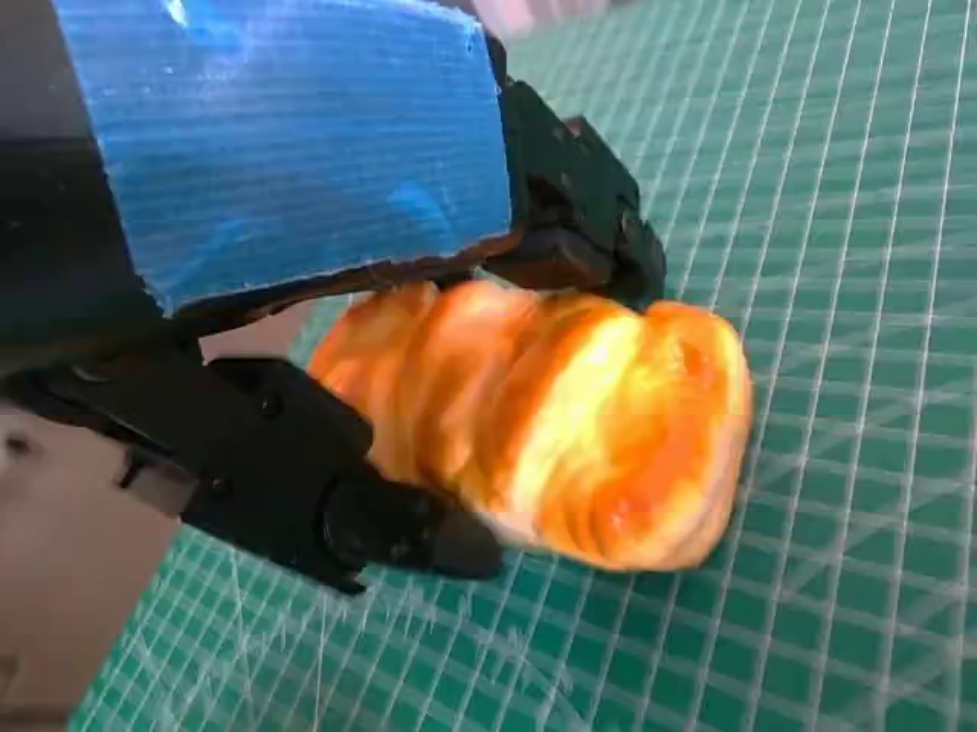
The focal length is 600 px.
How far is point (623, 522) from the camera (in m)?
0.111
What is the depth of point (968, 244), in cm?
13.6
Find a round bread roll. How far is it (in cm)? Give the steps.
Location: (585, 420)
Endpoints: (513, 541), (541, 294)
Size in the image = sqrt((541 - 513)**2 + (541 - 294)**2) = 249 px
Actual size ~ 5.4 cm
Depth = focal length * actual size / size in the image = 600 * 5.4 / 249 = 13.0 cm
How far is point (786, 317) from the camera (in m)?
0.149
